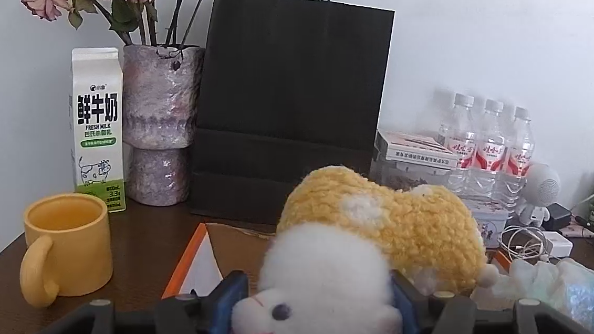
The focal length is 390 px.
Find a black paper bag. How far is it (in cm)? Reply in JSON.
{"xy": [292, 105], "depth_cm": 52.6}
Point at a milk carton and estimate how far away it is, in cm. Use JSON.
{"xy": [97, 127], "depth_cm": 46.4}
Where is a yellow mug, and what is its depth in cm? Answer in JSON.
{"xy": [66, 251], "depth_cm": 30.9}
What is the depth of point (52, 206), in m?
0.357
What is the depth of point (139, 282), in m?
0.379
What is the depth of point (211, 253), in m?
0.381
